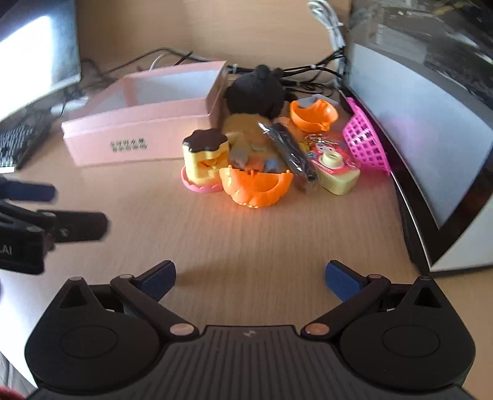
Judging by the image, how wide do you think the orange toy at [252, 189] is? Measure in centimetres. About 2.8 cm
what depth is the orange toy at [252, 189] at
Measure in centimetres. About 17.6 cm
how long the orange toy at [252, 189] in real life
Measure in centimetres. About 5.1 cm
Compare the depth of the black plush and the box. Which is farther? The black plush
